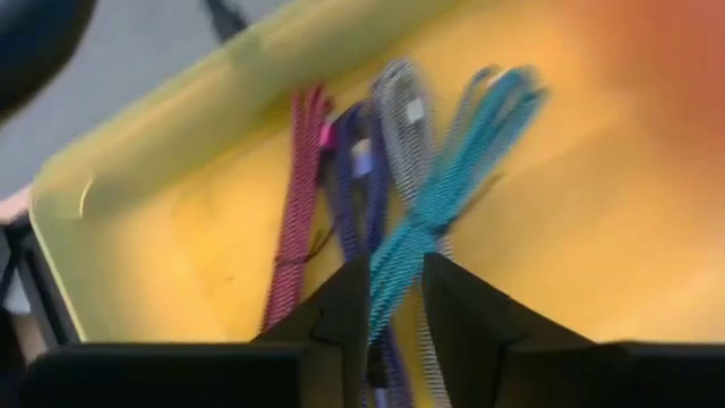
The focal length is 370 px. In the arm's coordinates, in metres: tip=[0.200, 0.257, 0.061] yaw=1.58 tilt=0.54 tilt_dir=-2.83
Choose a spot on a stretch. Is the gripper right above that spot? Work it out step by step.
Stretch: pixel (394, 272)
Where the gripper would land: (408, 270)
Gap right in the image: about -0.005 m
Gap up in the image: about -0.001 m
Image right, in the arm's axes = (cos(yaw), sin(yaw)) = (cos(1.58), sin(1.58)) = (-0.009, 1.000)
Image up, in the arm's axes = (-sin(yaw), cos(yaw)) = (-1.000, -0.009)
Move = gap right * image right + gap up * image up = -0.005 * (-0.009, 1.000) + (-0.001) * (-1.000, -0.009) = (0.001, -0.005) m
Target = tip + move = (0.200, 0.257) + (0.001, -0.005) = (0.201, 0.252) m
Length of the move = sqrt(0.001^2 + (-0.005)^2) = 0.005 m
Lined up (within 0.02 m)? 0.005 < 0.02, so yes
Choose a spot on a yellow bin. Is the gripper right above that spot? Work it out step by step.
Yellow bin: pixel (135, 147)
Where the gripper would land: (408, 270)
Gap right in the image: about -0.116 m
Gap up in the image: about 0.053 m
Image right, in the arm's axes = (cos(yaw), sin(yaw)) = (cos(1.58), sin(1.58)) = (-0.009, 1.000)
Image up, in the arm's axes = (-sin(yaw), cos(yaw)) = (-1.000, -0.009)
Move = gap right * image right + gap up * image up = -0.116 * (-0.009, 1.000) + 0.053 * (-1.000, -0.009) = (-0.052, -0.116) m
Target = tip + move = (0.200, 0.257) + (-0.052, -0.116) = (0.148, 0.141) m
Length of the move = sqrt((-0.052)^2 + (-0.116)^2) = 0.127 m
Lined up (within 0.02 m)? 0.127 >= 0.02, so no
